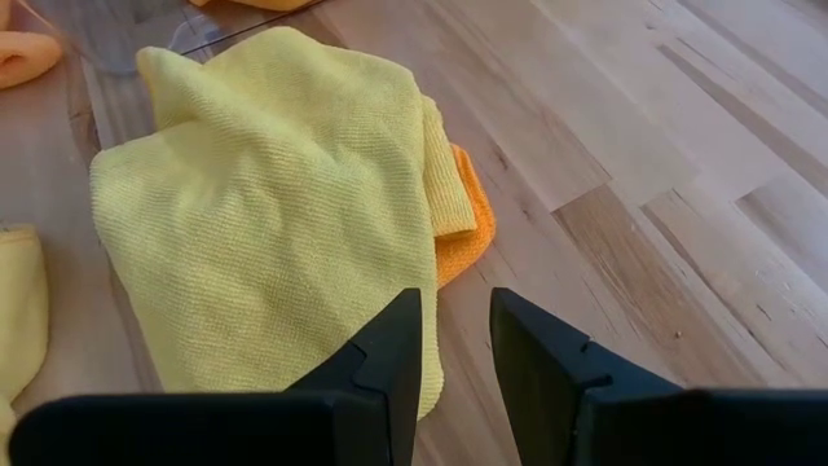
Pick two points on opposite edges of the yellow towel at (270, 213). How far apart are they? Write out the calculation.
Real size: about 19.0 cm
Opposite edges: (92, 193), (491, 239)
Size in pixels = sqrt((491 - 92)^2 + (239 - 193)^2) = 402 px
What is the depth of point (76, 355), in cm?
21.4
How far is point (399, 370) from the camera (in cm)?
6.5
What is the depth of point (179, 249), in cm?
17.5
